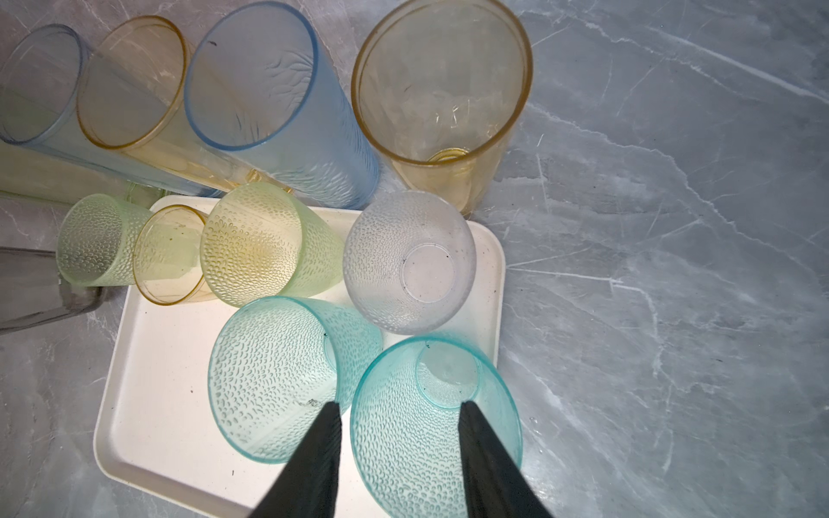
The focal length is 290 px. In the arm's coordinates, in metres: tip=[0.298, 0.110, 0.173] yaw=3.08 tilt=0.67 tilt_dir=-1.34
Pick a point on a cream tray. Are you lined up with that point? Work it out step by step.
Cream tray: pixel (156, 381)
Going straight down, the gripper lands at: (444, 346)
Offset right in the image: about -0.297 m
Offset up in the image: about -0.038 m
Image right, in the arm's axes = (cos(yaw), sin(yaw)) = (cos(3.08), sin(3.08)) = (-0.998, 0.062)
Image up, in the arm's axes = (-sin(yaw), cos(yaw)) = (-0.062, -0.998)
Move = offset right * image right + offset up * image up = -0.297 * (-0.998, 0.062) + (-0.038) * (-0.062, -0.998) = (0.299, 0.020) m
New position = tip + move = (0.298, 0.110) + (0.299, 0.020) = (0.597, 0.130) m
Distance to move = sqrt(0.299^2 + 0.020^2) = 0.300 m
Lined up (within 0.02 m)? 0.300 >= 0.02, so no
